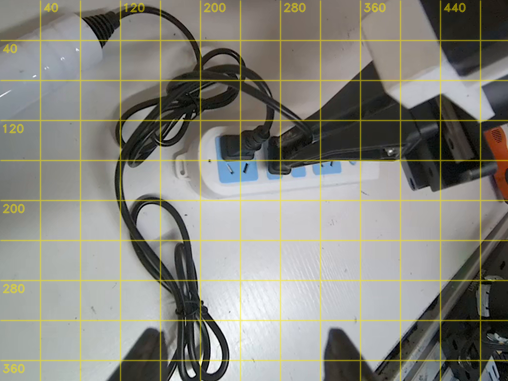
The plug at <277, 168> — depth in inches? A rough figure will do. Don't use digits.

ten inches

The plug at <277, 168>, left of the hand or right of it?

right

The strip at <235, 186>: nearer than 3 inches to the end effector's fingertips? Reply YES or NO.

NO

